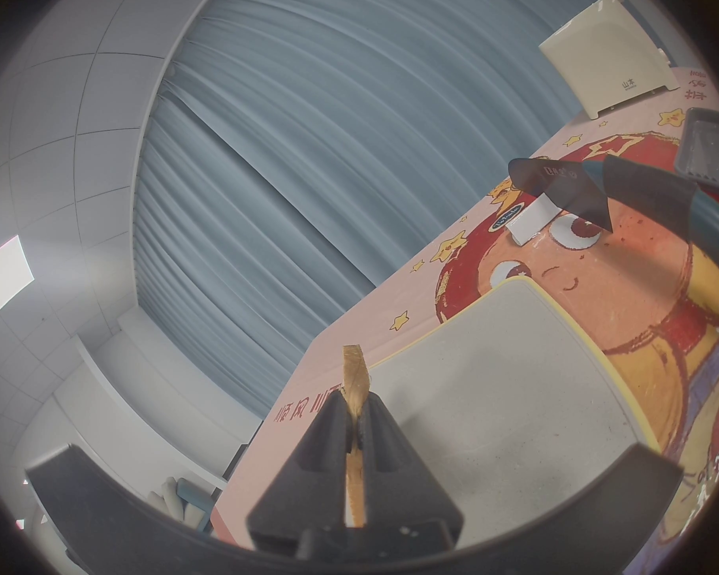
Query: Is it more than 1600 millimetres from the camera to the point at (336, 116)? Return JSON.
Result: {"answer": false}
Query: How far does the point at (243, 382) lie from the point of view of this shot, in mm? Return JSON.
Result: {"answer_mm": 2158}
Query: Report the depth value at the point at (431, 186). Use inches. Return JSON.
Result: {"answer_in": 31.3}
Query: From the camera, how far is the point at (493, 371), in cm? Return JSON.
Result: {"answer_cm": 11.6}
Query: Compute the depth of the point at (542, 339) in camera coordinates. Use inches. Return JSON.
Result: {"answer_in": 4.0}
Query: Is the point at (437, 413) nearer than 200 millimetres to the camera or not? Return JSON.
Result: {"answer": true}
